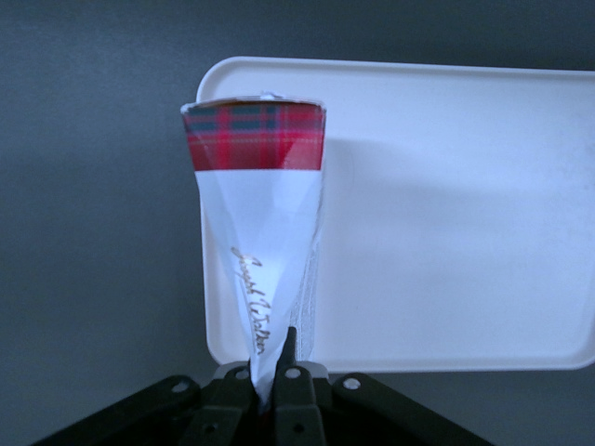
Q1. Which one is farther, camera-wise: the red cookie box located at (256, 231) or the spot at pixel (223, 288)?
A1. The spot at pixel (223, 288)

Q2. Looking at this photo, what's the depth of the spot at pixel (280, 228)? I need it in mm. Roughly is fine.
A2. Roughly 118 millimetres

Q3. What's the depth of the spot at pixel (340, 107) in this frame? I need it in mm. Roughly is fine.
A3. Roughly 284 millimetres

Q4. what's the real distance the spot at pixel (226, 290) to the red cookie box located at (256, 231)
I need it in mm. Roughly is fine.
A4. Roughly 214 millimetres

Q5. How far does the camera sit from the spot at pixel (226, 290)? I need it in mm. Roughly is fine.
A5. Roughly 318 millimetres

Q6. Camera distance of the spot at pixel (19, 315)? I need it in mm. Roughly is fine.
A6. Roughly 317 millimetres

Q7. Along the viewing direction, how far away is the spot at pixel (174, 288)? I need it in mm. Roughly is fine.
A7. Roughly 317 millimetres

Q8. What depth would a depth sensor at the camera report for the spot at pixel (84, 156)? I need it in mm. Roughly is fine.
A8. Roughly 286 millimetres

